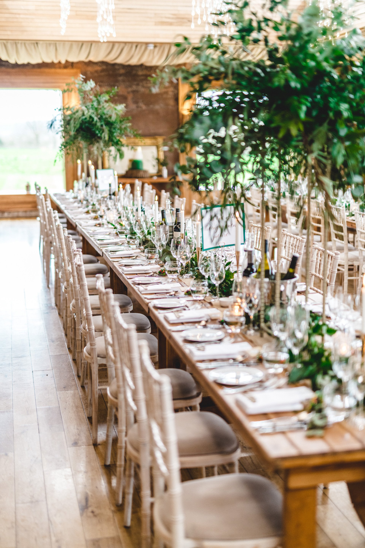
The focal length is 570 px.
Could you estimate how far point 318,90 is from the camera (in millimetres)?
1981

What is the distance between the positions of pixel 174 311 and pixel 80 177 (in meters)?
8.15

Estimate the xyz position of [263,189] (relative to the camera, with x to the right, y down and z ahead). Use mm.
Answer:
(331, -347, 2359)

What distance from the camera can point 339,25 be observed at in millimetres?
2059

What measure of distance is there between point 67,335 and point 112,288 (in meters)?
0.53

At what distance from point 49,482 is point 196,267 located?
1536mm

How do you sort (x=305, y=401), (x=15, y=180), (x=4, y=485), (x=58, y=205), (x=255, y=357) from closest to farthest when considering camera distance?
(x=305, y=401), (x=255, y=357), (x=4, y=485), (x=58, y=205), (x=15, y=180)

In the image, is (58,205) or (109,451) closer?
(109,451)

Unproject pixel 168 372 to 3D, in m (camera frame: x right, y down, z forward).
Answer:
(-0.07, 0.49, 2.83)

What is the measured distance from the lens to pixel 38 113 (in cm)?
1298

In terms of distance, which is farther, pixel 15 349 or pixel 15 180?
pixel 15 180

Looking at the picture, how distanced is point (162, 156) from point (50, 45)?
3.05 meters

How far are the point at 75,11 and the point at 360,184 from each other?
9421 mm

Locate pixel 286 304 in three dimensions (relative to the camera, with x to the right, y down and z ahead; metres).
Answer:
(0.47, 0.14, 2.60)

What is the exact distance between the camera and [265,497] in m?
1.83

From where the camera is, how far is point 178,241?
3654mm

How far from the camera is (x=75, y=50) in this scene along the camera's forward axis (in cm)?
1134

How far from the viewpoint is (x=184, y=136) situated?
1947 mm

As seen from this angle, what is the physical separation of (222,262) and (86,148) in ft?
19.1

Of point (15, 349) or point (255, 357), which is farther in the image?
point (15, 349)

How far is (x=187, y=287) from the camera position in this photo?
3.29 m

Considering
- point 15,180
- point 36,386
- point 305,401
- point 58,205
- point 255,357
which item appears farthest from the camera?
point 15,180

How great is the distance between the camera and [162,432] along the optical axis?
1.65 meters
